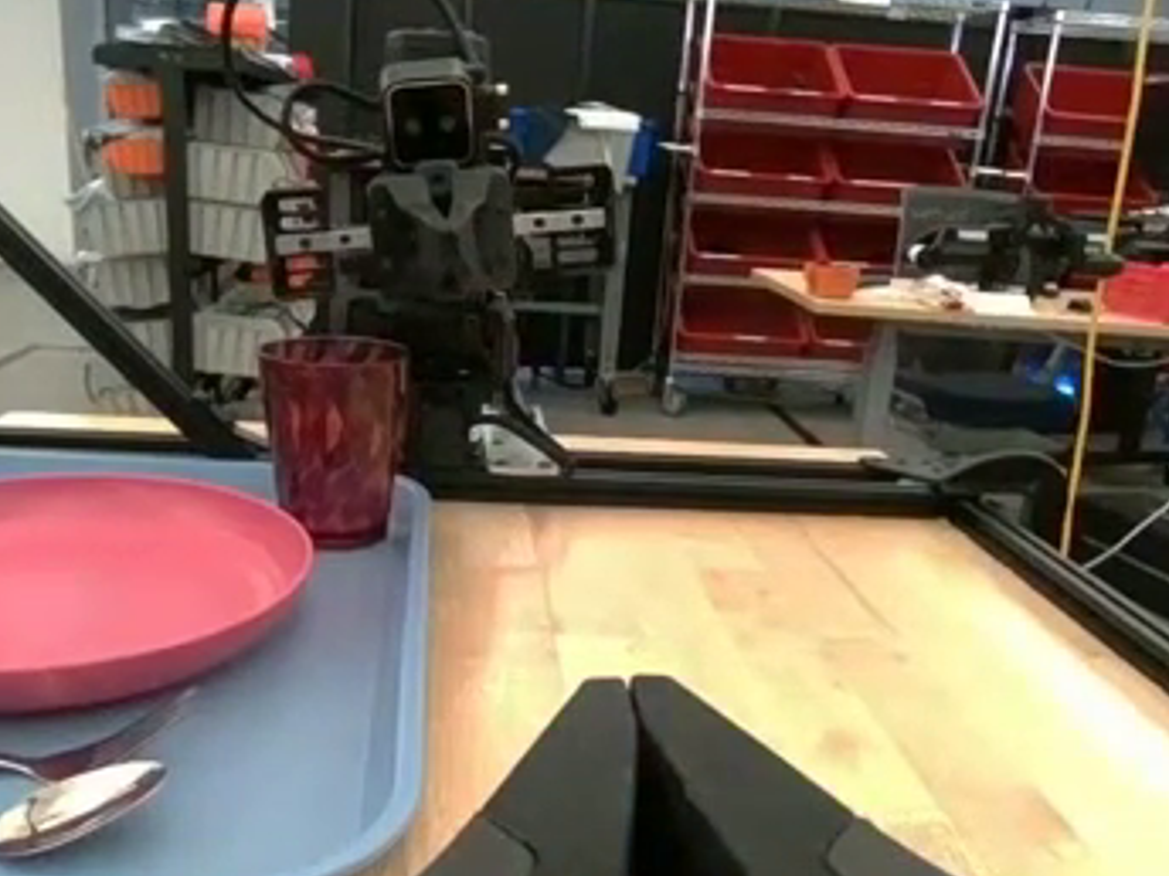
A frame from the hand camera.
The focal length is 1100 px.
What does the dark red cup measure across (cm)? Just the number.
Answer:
7.5
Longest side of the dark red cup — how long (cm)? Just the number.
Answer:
12.2
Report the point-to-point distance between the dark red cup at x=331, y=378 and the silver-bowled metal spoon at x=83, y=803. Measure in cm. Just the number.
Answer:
29.7
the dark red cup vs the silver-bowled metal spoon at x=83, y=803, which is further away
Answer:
dark red cup
